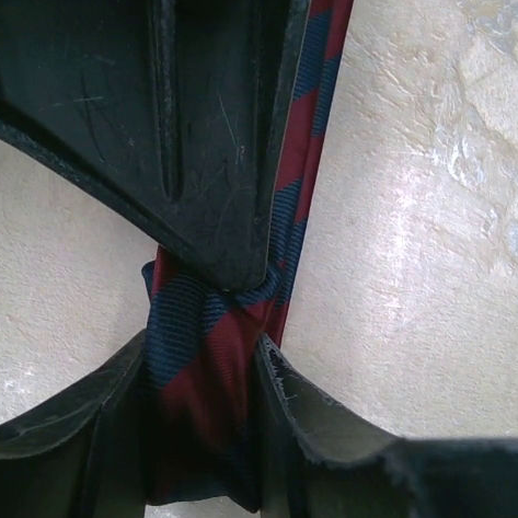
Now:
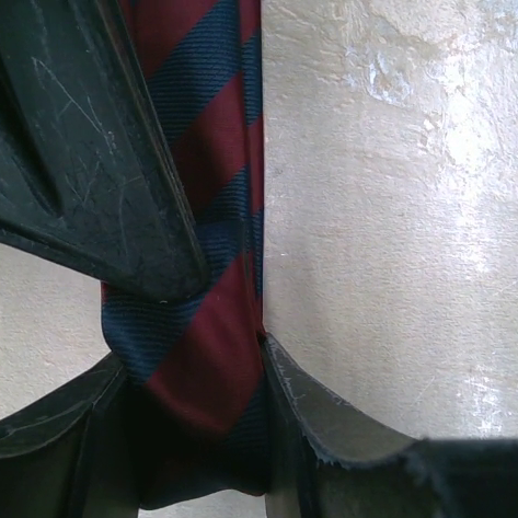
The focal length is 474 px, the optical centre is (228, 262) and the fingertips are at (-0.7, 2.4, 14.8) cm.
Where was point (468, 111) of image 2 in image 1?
out of view
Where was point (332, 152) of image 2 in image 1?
[405, 216]
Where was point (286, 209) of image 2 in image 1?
[351, 259]
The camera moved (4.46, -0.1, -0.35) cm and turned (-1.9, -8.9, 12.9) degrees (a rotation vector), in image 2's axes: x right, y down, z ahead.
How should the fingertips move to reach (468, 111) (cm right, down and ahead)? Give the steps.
In image 1: out of view, so can't triangulate
Depth ≈ 14.5 cm
Right of the camera = (x - centre x) · depth / focal length = (468 - 228) · 14.5 / 474 = 7.3 cm
Down from the camera = (y - centre y) · depth / focal length = (111 - 262) · 14.5 / 474 = -4.6 cm
From the fingertips = (right, down, depth) - fingertips = (7.3, -4.6, 14.5) - (-0.7, 2.4, 14.8) = (8.0, -7.0, -0.3) cm
Between the fingers? no
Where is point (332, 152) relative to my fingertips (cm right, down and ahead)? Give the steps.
In image 1: (405, 216)
Lens distortion: small
Without the rotation = (405, 216) rotated by (1.9, 8.9, -12.9) degrees = (477, 146)
Shift in x = 477 - 332 = 145 px
Pixels from centre = 477 - 228 = 249 px
Depth = (focal length · move right - pixels from centre · move ahead) / shift = (474 · 4.46 - 249 · (-0.35)) / 145 = (2114.04 - (-87.15)) / 145 = 2201.19 / 145 = 15.2 cm
Right of the camera = (x - centre x) · depth / focal length = (332 - 228) · 15.2 / 474 = 3.3 cm
Down from the camera = (y - centre y) · depth / focal length = (152 - 262) · 15.2 / 474 = -3.5 cm
From the fingertips = (right, down, depth) - fingertips = (3.3, -3.5, 15.2) - (-0.7, 2.4, 14.8) = (4.0, -5.9, 0.4) cm
Between the fingers? no
